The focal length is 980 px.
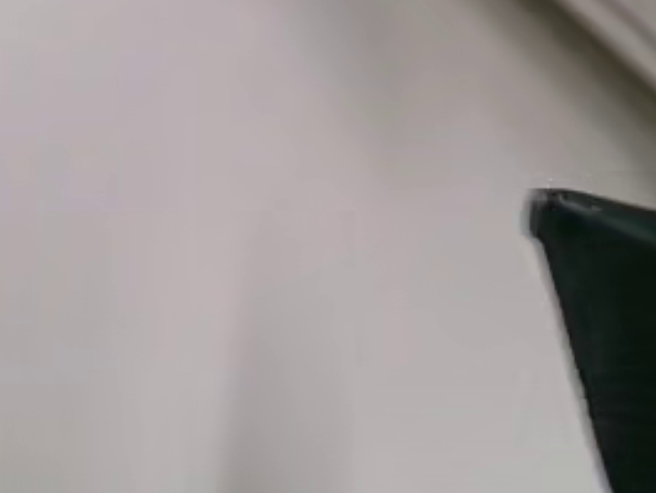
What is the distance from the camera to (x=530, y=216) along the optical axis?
0.11 m

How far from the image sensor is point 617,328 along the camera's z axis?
8.9cm

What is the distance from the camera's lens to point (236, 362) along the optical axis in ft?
0.67

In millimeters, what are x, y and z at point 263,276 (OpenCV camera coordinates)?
(-15, 6, 223)

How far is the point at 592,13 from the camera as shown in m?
0.29

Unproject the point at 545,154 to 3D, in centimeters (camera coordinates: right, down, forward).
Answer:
(5.7, -2.5, 27.0)

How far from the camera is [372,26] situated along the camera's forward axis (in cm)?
30.5

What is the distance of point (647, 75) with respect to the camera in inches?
10.83

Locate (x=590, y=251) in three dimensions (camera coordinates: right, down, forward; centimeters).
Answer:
(2.4, 0.0, 9.4)

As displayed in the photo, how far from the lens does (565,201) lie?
0.331 ft

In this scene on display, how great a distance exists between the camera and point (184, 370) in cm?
20.0

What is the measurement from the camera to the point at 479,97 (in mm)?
285
